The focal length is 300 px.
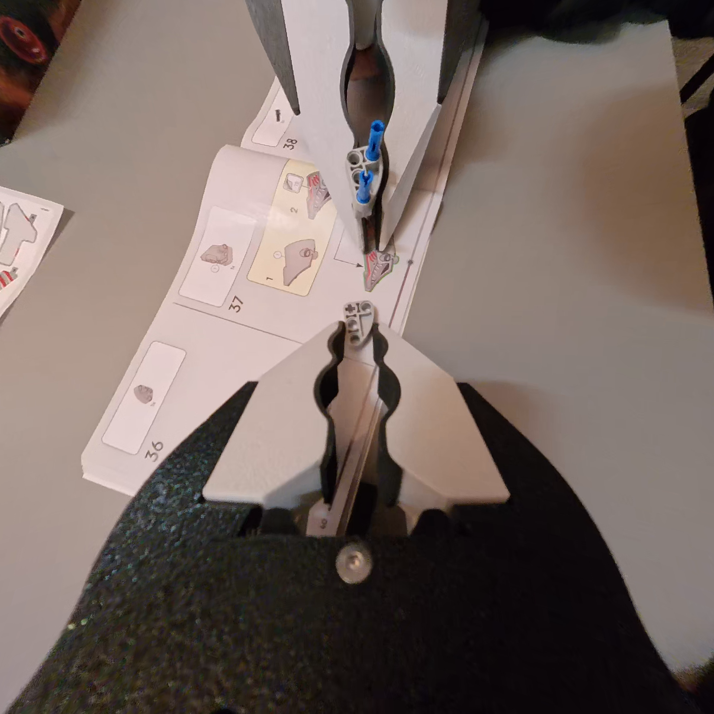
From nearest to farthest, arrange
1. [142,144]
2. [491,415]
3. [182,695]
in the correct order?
[182,695] < [491,415] < [142,144]

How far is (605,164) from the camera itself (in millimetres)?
177

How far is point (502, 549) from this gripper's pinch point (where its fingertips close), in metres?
0.113

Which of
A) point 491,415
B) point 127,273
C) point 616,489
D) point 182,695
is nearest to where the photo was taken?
point 182,695

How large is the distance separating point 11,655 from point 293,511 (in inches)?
6.57

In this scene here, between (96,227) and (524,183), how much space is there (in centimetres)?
25.4

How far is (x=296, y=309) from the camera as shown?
0.161 meters

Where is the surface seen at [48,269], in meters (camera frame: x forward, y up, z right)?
(0.171, 0.050, -0.176)

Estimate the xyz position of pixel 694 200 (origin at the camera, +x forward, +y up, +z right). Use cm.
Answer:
(16.9, 8.8, 19.1)

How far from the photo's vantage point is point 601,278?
0.524ft

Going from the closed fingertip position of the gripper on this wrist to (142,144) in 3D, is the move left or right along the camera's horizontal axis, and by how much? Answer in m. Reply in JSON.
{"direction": "left", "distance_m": 0.138}

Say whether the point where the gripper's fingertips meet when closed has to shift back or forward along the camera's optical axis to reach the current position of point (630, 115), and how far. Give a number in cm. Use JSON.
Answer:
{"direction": "forward", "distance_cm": 3.3}

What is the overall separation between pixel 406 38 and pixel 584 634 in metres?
0.181

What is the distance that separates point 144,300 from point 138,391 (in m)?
0.051

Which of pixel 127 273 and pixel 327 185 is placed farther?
pixel 127 273

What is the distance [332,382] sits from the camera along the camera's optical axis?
10.5 centimetres

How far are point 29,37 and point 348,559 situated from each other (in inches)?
14.19

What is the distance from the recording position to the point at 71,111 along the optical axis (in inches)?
7.91

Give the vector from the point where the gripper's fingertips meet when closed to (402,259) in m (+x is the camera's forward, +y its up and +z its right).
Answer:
(0.014, 0.040, 0.025)

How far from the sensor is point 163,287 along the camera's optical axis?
0.166 metres

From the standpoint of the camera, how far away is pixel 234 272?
167mm

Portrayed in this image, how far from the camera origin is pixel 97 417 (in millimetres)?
149

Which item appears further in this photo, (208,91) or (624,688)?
(208,91)

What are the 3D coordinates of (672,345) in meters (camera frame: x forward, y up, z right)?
(0.150, 0.006, 0.158)

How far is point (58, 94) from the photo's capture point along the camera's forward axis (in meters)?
0.205

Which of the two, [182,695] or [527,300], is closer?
[182,695]

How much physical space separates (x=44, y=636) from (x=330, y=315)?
0.186 meters
